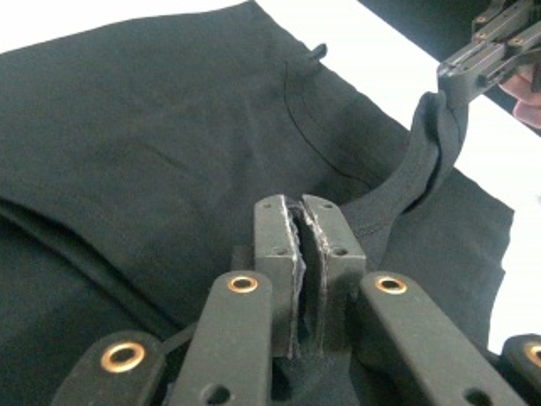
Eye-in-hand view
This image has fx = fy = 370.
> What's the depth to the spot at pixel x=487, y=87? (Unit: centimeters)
22.3 centimeters from the camera.
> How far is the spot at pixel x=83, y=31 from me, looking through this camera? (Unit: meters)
Its depth is about 0.242 meters.
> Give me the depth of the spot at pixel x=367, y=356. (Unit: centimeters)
It's roughly 7.1 centimeters from the lens.
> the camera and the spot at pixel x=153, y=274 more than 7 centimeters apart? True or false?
True.
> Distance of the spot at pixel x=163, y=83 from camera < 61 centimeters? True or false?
True.
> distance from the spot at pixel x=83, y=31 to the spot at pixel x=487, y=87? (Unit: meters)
Roughly 0.261 meters in a straight line.
